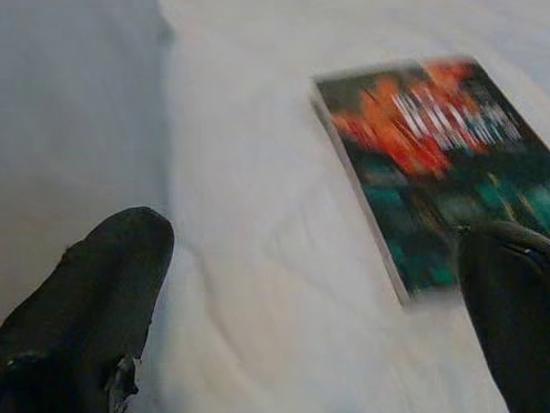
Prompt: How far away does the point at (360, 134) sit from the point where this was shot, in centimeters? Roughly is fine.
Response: 33

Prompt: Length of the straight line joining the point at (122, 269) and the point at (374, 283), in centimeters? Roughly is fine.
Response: 19

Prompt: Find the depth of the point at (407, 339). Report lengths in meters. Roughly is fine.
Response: 0.23

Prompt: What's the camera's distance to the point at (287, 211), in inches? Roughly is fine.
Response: 11

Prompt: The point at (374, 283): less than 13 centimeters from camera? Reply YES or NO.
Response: NO

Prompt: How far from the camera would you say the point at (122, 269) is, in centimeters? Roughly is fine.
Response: 8

